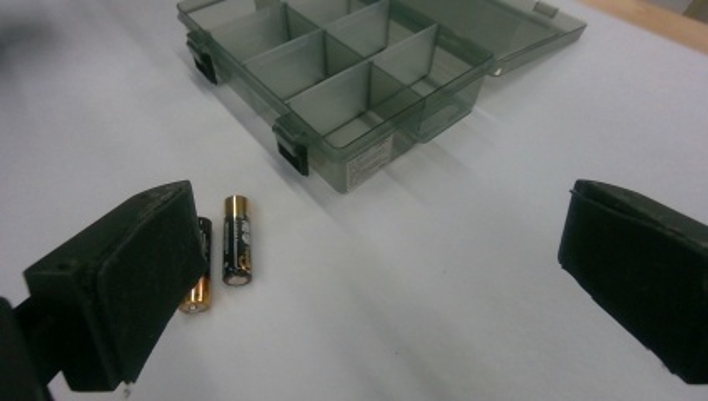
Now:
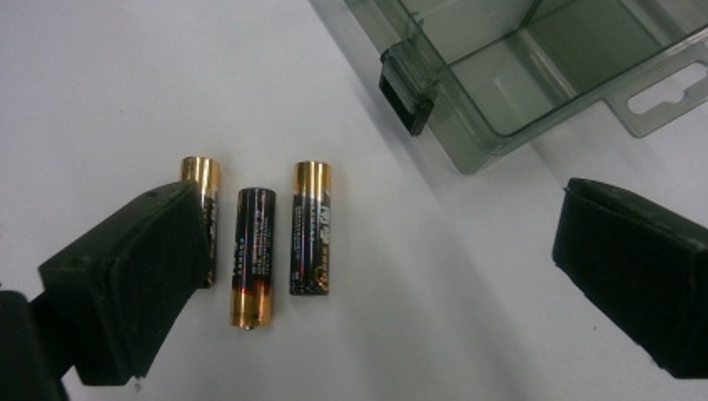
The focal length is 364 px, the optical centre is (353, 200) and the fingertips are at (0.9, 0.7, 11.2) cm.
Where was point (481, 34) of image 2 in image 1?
[340, 114]
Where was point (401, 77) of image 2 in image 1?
[285, 136]
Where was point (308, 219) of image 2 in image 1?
[233, 229]
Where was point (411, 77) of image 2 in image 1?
[289, 134]
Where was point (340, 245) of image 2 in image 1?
[260, 248]
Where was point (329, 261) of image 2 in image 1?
[251, 256]
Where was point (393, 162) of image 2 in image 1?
[293, 195]
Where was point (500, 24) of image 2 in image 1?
[350, 107]
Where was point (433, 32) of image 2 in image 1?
[301, 111]
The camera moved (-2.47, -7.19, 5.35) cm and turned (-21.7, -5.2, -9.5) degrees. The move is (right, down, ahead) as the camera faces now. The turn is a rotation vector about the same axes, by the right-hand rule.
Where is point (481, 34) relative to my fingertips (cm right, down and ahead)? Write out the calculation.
Same point in image 1: (340, 114)
Lens distortion: small
Without the rotation = (340, 114) rotated by (21.7, 5.2, 9.5) degrees = (404, -53)
Parallax in y = -53 - 34 = -87 px
Pixels from centre = -53 - 200 = -253 px
Depth = (focal length × move down - pixels from centre × move ahead) / parallax = (364 × (-7.19) - (-253) × 5.35) / (-87) = (-2617.16 - (-1353.55)) / (-87) = -1263.61 / (-87) = 14.5 cm
Right of the camera = (x - centre x) × depth / focal length = (481 - 353) × 14.5 / 364 = 5.1 cm
Down from the camera = (y - centre y) × depth / focal length = (34 - 200) × 14.5 / 364 = -6.6 cm
Offset = (right, down, depth) - fingertips = (5.1, -6.6, 14.5) - (0.9, 0.7, 11.2) = (4.2, -7.3, 3.3) cm
Between the fingers? no
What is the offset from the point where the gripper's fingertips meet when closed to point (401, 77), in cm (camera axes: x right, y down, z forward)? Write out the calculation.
Same point in image 1: (285, 136)
Lens distortion: small
Without the rotation = (285, 136) rotated by (21.7, 5.2, 9.5) degrees = (337, -32)
Parallax in y = -32 - 77 = -109 px
Pixels from centre = -32 - 200 = -232 px
Depth = (focal length × move down - pixels from centre × move ahead) / parallax = (364 × (-7.19) - (-232) × 5.35) / (-109) = (-2617.16 - (-1241.2)) / (-109) = -1375.96 / (-109) = 12.6 cm
Right of the camera = (x - centre x) × depth / focal length = (401 - 353) × 12.6 / 364 = 1.7 cm
Down from the camera = (y - centre y) × depth / focal length = (77 - 200) × 12.6 / 364 = -4.3 cm
Offset = (right, down, depth) - fingertips = (1.7, -4.3, 12.6) - (0.9, 0.7, 11.2) = (0.8, -5.0, 1.4) cm
Between the fingers? no
